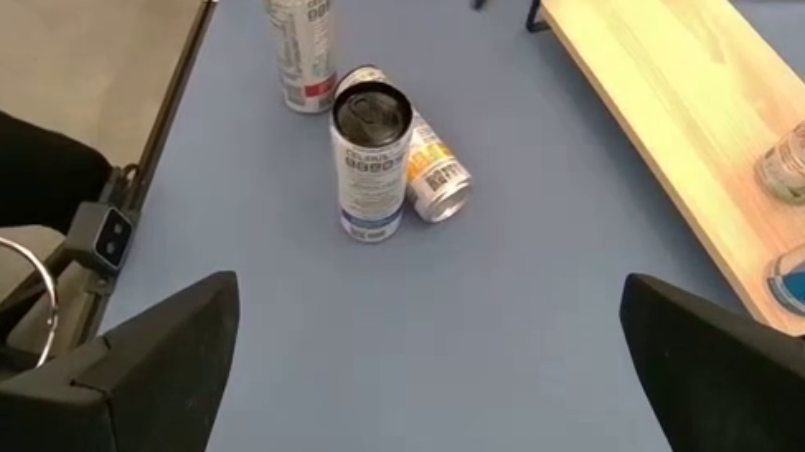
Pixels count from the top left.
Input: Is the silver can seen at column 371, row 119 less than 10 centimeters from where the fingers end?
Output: no
